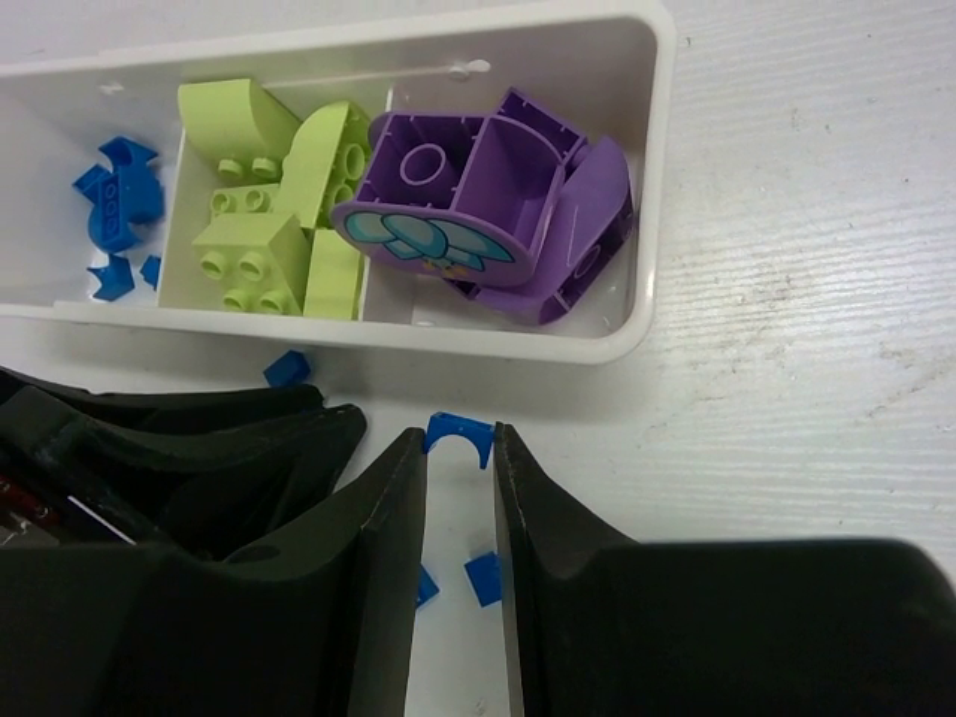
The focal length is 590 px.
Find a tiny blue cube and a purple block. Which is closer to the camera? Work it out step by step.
Tiny blue cube: pixel (290, 372), depth ≈ 23.6 cm
Purple block: pixel (592, 220), depth ≈ 17.4 cm
Comparison: 17.4 < 23.6
Closer: purple block
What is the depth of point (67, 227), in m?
0.270
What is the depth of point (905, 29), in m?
0.188
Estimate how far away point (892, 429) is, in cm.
17.7
